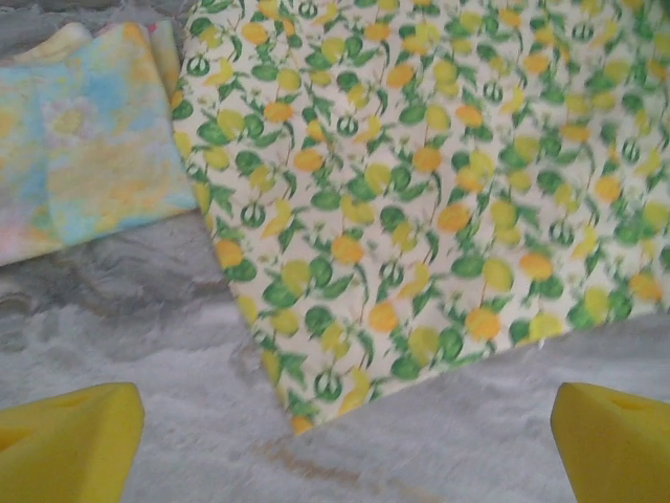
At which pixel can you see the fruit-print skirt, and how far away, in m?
(420, 189), 0.321 m

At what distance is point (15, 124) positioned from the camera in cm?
31.1

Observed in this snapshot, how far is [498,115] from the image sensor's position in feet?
1.12

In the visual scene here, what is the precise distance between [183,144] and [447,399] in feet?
0.86

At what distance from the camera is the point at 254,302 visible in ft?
0.96

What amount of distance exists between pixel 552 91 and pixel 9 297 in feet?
1.50

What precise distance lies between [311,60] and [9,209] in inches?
10.21

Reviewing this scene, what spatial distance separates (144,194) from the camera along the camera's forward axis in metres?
0.29

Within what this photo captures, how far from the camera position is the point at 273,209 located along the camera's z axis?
1.016 feet

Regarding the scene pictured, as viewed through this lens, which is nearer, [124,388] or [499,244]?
[124,388]

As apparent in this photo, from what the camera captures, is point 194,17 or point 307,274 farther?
point 194,17

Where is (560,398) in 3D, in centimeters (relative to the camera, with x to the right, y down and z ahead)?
(4.9, 3.3, 9.1)

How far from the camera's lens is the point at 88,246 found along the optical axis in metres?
0.30

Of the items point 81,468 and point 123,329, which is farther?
point 123,329

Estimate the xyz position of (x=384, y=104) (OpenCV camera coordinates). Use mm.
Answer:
(38, -125, 346)

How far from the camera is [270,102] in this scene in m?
0.34

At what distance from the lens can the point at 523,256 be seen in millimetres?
295

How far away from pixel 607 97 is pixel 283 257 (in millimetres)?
307
